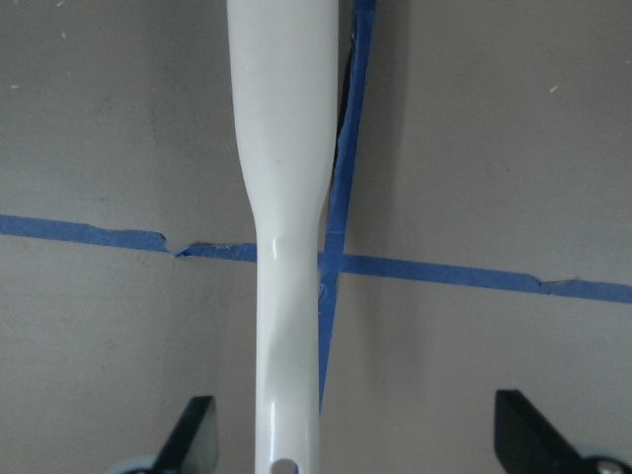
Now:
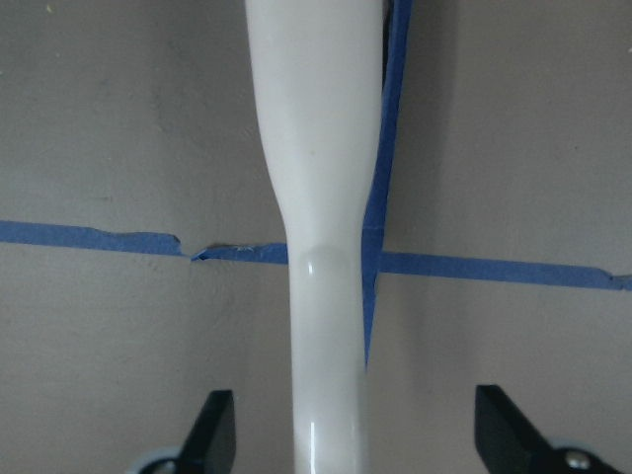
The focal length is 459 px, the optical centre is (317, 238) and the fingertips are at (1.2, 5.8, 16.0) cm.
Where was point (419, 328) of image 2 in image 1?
[374, 324]
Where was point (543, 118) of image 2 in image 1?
[480, 143]
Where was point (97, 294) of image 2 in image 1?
[88, 285]
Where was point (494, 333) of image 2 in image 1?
[440, 330]
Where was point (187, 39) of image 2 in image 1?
[180, 66]
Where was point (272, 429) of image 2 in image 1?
[241, 416]
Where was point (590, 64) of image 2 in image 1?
[520, 100]
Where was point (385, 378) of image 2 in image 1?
[344, 371]
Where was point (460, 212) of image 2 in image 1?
[410, 221]
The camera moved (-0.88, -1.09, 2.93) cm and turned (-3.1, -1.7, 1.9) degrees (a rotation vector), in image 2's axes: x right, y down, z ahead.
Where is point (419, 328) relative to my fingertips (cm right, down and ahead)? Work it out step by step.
Match in image 1: (374, 324)
Lens distortion: small
Without the rotation = (374, 324) rotated by (3.1, 1.7, -1.9) degrees = (390, 297)
Shift in y = 297 - 328 = -31 px
Pixels from centre = 297 - 238 = 59 px
Depth = (focal length * move down - pixels from centre * move ahead) / shift = (459 * (-1.09) - 59 * 2.93) / (-31) = (-500.31 - 172.87) / (-31) = -673.18 / (-31) = 21.7 cm
Right of the camera = (x - centre x) * depth / focal length = (419 - 317) * 21.7 / 459 = 4.8 cm
Down from the camera = (y - centre y) * depth / focal length = (328 - 238) * 21.7 / 459 = 4.3 cm
From the fingertips = (right, down, depth) - fingertips = (4.8, 4.3, 21.7) - (1.2, 5.8, 16.0) = (3.6, -1.5, 5.7) cm
Between the fingers? no
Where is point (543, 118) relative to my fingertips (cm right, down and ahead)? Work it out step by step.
Match in image 1: (480, 143)
Lens distortion: small
Without the rotation = (480, 143) rotated by (3.1, 1.7, -1.9) degrees = (494, 110)
Shift in x = 494 - 543 = -49 px
Pixels from centre = 494 - 317 = 177 px
Depth = (focal length * move right - pixels from centre * move ahead) / shift = (459 * (-0.88) - 177 * 2.93) / (-49) = (-403.92 - 518.61) / (-49) = -922.53 / (-49) = 18.8 cm
Right of the camera = (x - centre x) * depth / focal length = (543 - 317) * 18.8 / 459 = 9.3 cm
Down from the camera = (y - centre y) * depth / focal length = (118 - 238) * 18.8 / 459 = -4.9 cm
From the fingertips = (right, down, depth) - fingertips = (9.3, -4.9, 18.8) - (1.2, 5.8, 16.0) = (8.1, -10.7, 2.8) cm
Between the fingers? no
